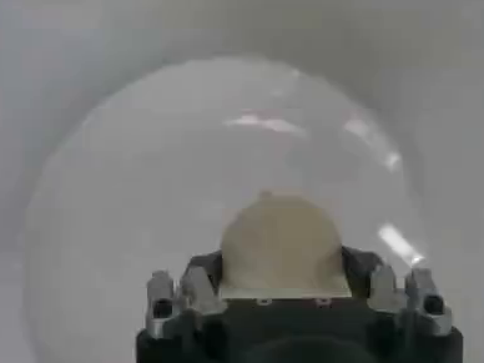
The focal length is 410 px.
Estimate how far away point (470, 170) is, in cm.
38.3
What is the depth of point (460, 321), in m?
0.380
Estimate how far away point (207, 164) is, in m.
0.317
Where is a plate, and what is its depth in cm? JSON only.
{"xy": [112, 203], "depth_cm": 30.0}
